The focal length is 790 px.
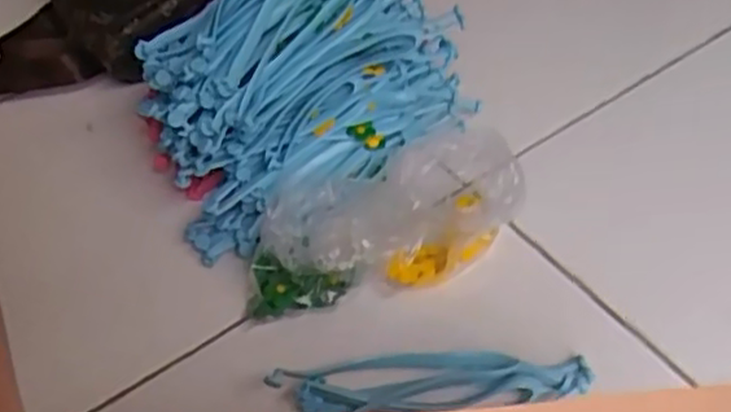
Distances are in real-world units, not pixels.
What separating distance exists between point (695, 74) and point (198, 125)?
0.479 meters

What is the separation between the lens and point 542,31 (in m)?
1.118

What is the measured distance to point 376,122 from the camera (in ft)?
2.079

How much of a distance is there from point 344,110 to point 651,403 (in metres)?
0.403

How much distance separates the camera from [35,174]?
77.2 centimetres

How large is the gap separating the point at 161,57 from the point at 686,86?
492 millimetres

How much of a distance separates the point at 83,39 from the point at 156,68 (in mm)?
234

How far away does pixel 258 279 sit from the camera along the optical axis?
0.589 metres

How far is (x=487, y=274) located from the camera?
1.992 feet

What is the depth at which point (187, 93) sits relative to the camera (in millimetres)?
591

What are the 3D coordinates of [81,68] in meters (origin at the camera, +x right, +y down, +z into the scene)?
(-0.273, -0.133, 0.754)

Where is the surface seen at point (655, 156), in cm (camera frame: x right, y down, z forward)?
(29.3, -5.1, 79.4)

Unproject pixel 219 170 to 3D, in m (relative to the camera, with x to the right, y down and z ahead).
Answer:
(-0.114, -0.029, 0.618)

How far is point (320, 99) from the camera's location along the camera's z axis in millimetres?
626

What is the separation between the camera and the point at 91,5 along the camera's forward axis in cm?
73.5

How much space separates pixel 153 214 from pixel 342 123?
0.640 feet

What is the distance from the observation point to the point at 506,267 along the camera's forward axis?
604 millimetres
